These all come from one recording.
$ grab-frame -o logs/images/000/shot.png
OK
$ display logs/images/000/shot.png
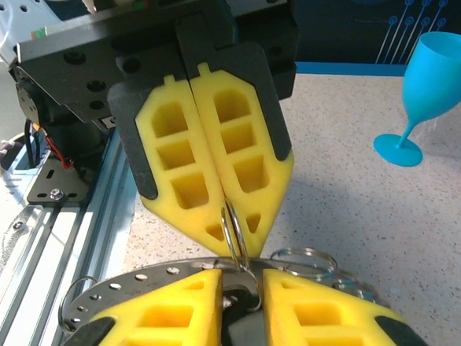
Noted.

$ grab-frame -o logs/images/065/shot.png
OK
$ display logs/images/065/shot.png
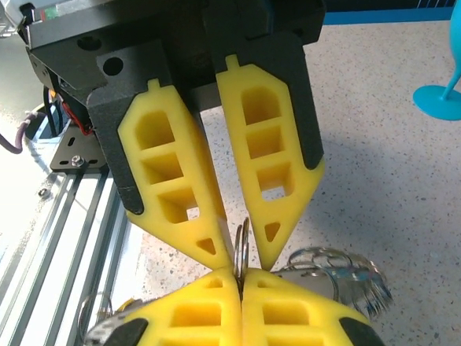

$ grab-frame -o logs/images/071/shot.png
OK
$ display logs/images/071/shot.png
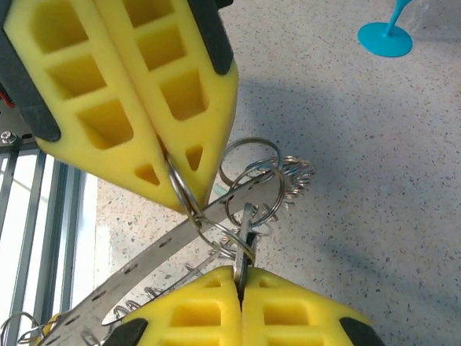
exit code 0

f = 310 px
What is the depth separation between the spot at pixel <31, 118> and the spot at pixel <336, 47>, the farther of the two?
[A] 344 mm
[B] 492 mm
[A]

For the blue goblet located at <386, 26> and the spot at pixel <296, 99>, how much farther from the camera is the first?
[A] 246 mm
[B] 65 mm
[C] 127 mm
[B]

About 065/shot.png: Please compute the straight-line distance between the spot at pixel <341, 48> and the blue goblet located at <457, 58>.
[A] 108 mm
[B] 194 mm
[B]

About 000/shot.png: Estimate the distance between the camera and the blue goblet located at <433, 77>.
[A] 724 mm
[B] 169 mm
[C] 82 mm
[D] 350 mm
[D]

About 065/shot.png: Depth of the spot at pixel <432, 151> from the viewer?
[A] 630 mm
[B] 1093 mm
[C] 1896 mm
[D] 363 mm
[D]

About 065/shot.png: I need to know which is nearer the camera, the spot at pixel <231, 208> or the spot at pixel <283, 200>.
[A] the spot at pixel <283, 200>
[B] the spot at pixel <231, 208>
[A]

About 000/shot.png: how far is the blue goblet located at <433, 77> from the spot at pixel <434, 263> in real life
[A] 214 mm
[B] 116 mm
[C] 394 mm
[A]

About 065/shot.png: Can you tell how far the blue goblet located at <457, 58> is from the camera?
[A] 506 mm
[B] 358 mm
[B]

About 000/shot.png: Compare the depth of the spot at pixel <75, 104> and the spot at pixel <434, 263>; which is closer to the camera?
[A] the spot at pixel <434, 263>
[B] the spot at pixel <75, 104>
[B]

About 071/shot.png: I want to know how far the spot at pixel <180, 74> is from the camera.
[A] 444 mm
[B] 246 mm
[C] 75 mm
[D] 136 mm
[C]

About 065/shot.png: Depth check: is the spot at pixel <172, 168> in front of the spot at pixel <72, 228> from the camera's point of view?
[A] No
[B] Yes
[B]

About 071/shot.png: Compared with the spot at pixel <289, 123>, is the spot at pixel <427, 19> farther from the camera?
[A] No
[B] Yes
[B]

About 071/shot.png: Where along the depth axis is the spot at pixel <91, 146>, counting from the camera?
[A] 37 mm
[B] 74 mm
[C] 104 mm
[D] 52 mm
[B]

